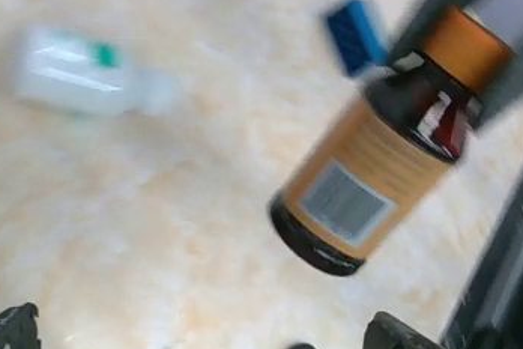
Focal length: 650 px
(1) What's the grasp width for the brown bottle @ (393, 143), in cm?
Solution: around 4.0 cm
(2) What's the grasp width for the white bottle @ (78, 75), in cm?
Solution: around 4.5 cm
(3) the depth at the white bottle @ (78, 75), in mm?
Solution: around 383 mm
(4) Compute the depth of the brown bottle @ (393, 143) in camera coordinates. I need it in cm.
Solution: around 22.2 cm
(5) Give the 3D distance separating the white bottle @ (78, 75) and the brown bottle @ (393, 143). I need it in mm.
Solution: around 220 mm
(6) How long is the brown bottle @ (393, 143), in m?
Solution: around 0.100 m
